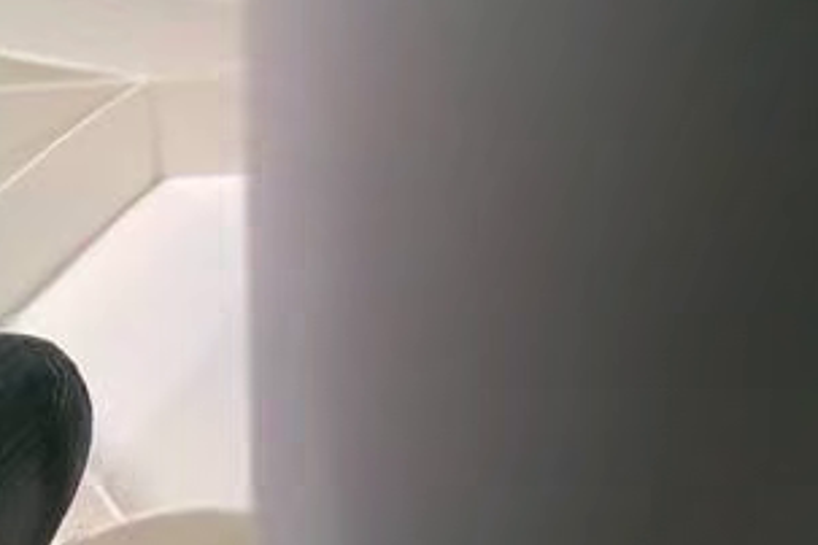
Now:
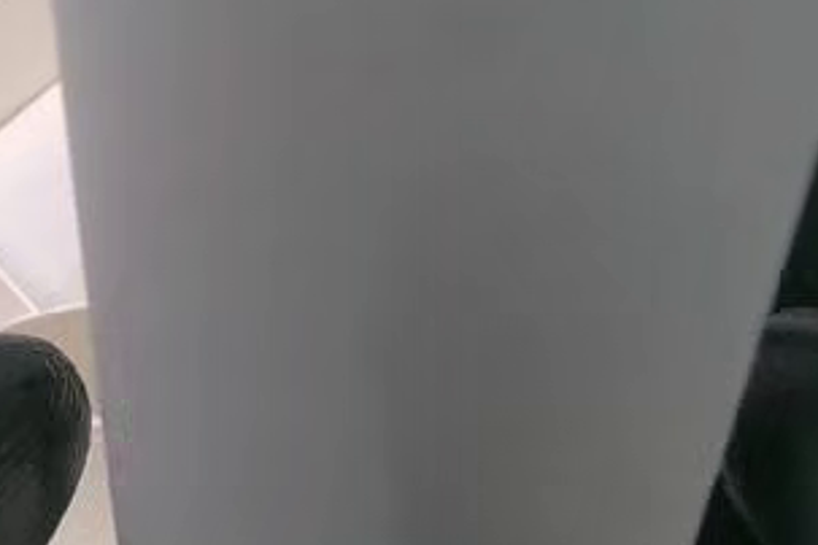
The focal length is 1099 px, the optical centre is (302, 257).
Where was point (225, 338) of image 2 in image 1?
out of view
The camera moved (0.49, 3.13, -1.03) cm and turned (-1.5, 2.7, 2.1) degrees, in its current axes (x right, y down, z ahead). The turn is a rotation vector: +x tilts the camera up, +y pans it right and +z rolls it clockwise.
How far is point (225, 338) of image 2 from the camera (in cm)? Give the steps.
In image 1: out of view, so can't triangulate
Depth by eye ≈ 5.6 cm
